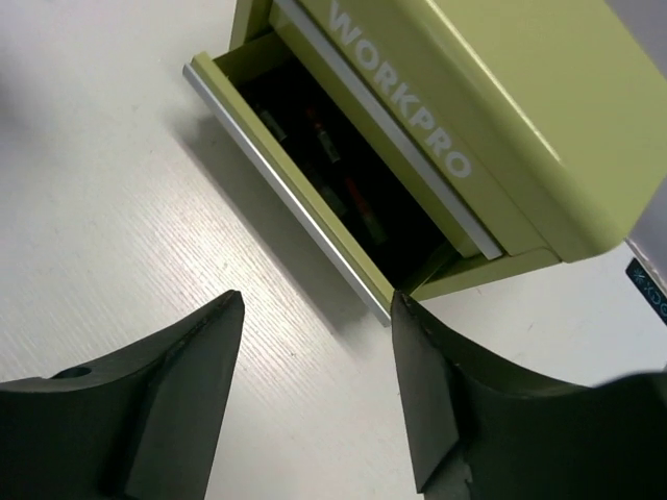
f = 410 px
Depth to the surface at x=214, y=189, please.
Close to 35.4 centimetres.
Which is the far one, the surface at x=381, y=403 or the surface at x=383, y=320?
That's the surface at x=381, y=403.
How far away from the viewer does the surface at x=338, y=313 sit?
I'd say 36.6 centimetres.
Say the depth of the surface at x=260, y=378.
The depth is 32.9 centimetres.
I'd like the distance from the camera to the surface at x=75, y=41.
About 34.3 centimetres from the camera.
